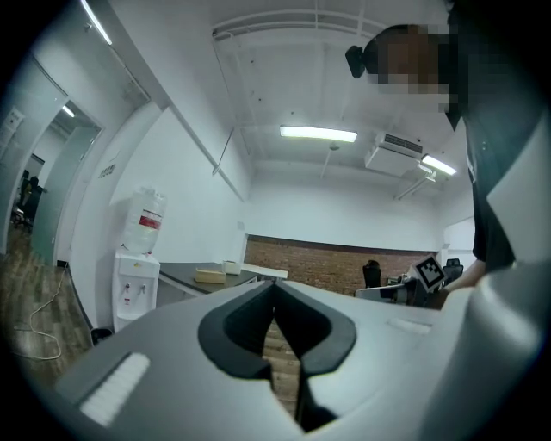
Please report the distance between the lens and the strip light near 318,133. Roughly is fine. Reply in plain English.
The image puts the strip light near 318,133 at a depth of 1.7 metres.

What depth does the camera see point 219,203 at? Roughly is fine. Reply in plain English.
The image puts point 219,203 at a depth of 2.0 metres.

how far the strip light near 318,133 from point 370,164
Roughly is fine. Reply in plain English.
From the strip light near 318,133 to point 370,164 it is 1.1 metres.

